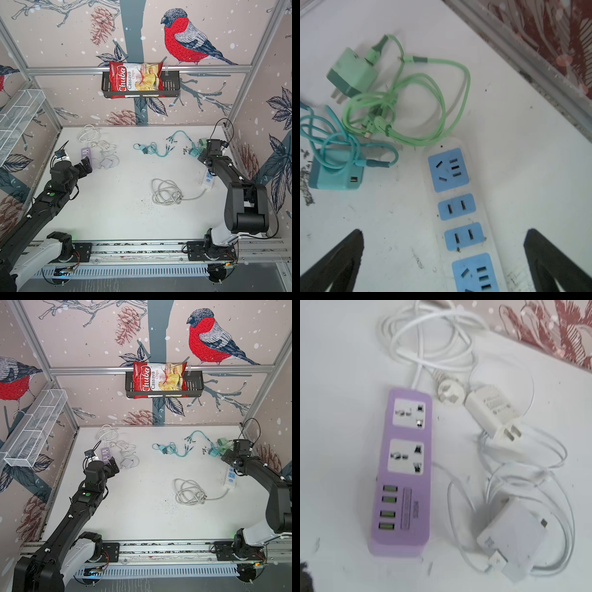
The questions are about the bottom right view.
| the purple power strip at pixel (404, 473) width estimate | 4.9 cm |
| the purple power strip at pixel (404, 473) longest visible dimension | 16.1 cm |
